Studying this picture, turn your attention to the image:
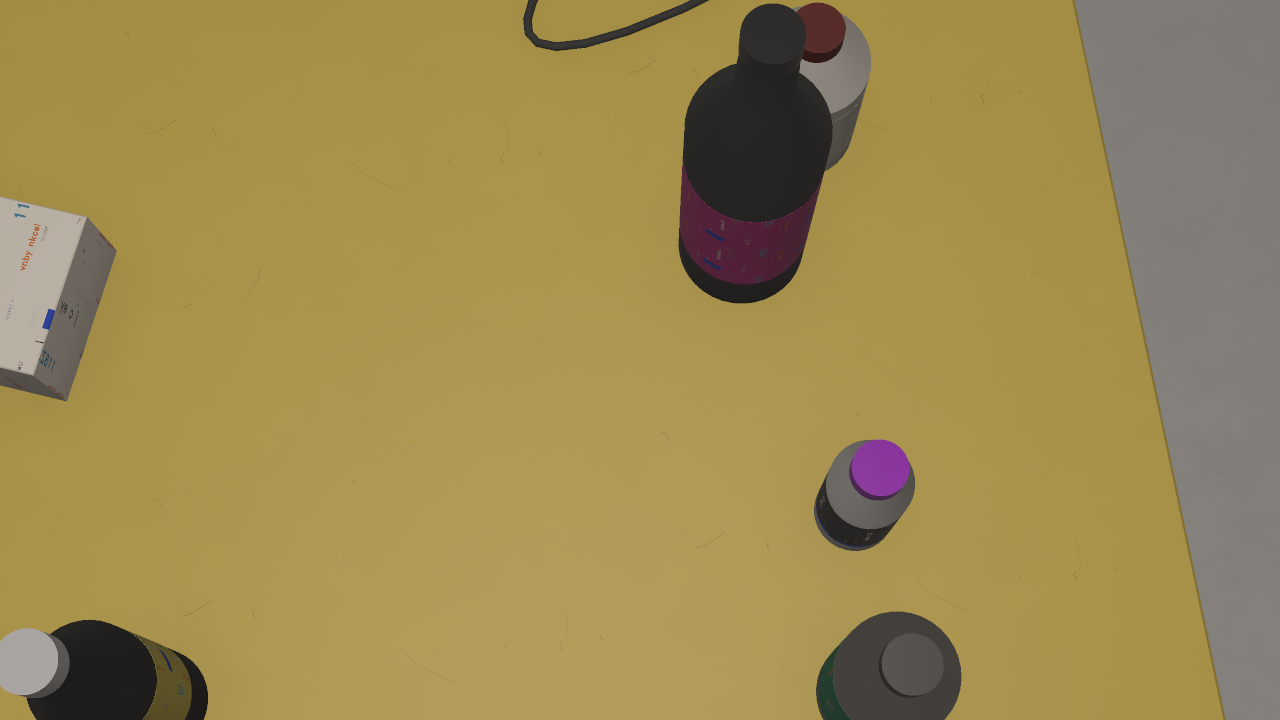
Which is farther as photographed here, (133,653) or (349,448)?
(349,448)

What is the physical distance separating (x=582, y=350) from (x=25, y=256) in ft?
1.067

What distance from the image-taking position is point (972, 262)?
1.129m

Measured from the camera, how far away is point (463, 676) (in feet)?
3.499

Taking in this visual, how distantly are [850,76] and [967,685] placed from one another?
35.2 centimetres

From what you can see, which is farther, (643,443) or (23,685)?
(643,443)

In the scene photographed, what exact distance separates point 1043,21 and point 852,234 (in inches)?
7.38

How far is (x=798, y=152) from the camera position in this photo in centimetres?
92.5

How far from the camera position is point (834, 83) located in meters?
1.037

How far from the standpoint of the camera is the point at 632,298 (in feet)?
3.687

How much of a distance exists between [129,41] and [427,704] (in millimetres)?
456

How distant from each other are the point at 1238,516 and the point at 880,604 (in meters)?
0.930

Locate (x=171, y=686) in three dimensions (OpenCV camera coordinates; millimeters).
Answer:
(-247, 172, 982)

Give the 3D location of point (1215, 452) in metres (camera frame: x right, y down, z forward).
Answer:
(0.586, 0.094, 1.898)

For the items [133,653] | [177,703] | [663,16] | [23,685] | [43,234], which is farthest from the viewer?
[663,16]

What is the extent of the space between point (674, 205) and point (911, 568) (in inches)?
10.29

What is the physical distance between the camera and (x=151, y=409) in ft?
3.633

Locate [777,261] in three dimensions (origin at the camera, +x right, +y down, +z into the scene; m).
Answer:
(0.078, -0.056, 1.055)

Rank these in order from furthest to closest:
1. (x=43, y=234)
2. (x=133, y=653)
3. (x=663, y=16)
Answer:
(x=663, y=16), (x=43, y=234), (x=133, y=653)

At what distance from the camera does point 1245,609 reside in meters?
1.857

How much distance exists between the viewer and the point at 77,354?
1107 mm

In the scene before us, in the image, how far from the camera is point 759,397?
110.8 cm

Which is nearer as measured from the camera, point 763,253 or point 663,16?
point 763,253
